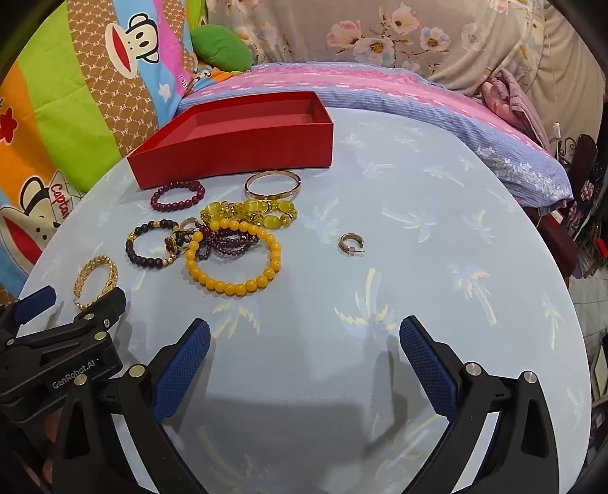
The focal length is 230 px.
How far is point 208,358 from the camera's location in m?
0.12

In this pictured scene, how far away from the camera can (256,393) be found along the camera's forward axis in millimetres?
105

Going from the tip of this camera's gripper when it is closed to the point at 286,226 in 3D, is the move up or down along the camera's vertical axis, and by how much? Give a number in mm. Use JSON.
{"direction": "up", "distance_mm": 60}

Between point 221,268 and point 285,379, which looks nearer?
point 285,379

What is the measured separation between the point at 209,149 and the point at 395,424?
0.891 ft

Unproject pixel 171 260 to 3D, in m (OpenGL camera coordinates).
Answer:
(-0.104, -0.004, -0.162)

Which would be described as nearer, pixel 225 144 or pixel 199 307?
pixel 199 307

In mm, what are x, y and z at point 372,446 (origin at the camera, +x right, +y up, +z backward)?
(33, -93, -84)

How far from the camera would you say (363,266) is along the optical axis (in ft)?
0.52

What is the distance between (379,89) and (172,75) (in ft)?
1.90

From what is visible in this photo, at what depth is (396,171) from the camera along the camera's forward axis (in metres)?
0.24

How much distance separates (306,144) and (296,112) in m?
0.24

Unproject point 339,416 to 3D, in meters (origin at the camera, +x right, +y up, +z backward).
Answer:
(0.017, -0.080, -0.097)

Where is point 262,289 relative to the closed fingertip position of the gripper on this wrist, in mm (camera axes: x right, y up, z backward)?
(-28, 15, -19)

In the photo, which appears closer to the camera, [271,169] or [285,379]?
[285,379]

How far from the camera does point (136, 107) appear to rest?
33.4 centimetres

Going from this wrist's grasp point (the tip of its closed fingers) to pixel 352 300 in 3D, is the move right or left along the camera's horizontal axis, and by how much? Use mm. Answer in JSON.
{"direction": "right", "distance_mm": 28}

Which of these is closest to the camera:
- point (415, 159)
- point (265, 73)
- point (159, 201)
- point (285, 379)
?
point (285, 379)

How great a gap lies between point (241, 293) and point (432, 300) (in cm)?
12.5

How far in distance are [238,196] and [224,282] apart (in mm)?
101

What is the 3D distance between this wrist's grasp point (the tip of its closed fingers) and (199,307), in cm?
7.0

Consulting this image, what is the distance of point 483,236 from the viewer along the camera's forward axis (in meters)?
0.17

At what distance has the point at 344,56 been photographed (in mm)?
894

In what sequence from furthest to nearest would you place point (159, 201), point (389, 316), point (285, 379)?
1. point (159, 201)
2. point (389, 316)
3. point (285, 379)

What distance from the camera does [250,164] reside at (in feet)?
0.76

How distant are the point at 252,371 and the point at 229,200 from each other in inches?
6.13

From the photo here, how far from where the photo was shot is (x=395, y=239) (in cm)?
17.4
